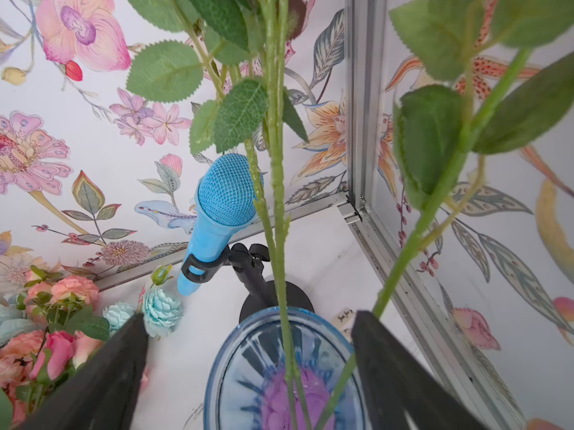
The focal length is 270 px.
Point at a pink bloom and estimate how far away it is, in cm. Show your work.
Position in the image: (78, 26)
Opposite edges: (41, 32), (113, 11)
Apparent size = sqrt((113 - 41)^2 + (32 - 11)^2) = 75 px
Actual size: about 7.8 cm
Depth = focal length * actual size / apparent size = 270 * 7.8 / 75 = 28.1 cm
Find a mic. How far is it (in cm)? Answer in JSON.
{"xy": [223, 198], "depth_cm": 18.0}
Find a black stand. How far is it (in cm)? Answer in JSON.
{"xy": [242, 259], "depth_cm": 26.3}
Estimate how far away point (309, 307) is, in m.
0.38
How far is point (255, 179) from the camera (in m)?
0.16
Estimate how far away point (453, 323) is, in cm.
37.0
